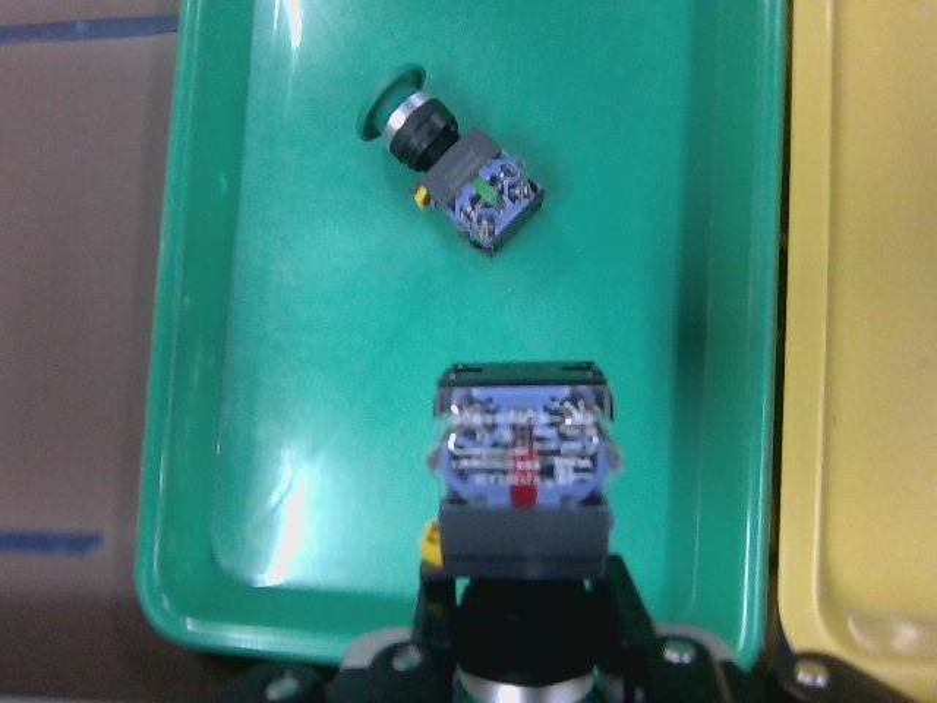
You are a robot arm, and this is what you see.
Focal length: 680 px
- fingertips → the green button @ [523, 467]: 4.0 centimetres
